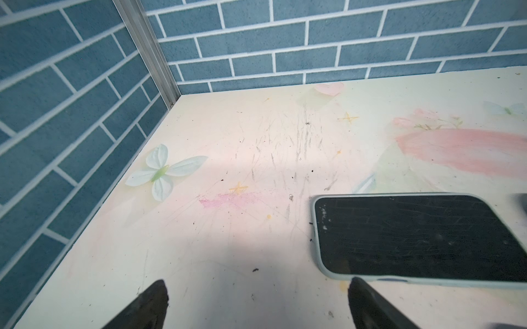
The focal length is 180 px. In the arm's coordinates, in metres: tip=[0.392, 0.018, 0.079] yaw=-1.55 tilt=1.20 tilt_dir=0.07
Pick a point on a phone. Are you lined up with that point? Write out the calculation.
Phone: pixel (418, 238)
Spot straight below the gripper: (265, 313)
Error right in the image ≈ 0.133 m
Error up in the image ≈ 0.044 m
Image right, in the arm's axes = (cos(yaw), sin(yaw)) = (cos(-1.55), sin(-1.55)) = (0.021, -1.000)
Image up, in the arm's axes = (-sin(yaw), cos(yaw)) = (1.000, 0.021)
Move = error right × image right + error up × image up = 0.133 × (0.021, -1.000) + 0.044 × (1.000, 0.021) = (0.047, -0.132) m
New position = tip + move = (0.392, 0.018) + (0.047, -0.132) = (0.439, -0.114) m
Distance to move = √(0.047² + (-0.132)²) = 0.140 m
Lined up (within 0.02 m)? 0.140 ≥ 0.02, so no
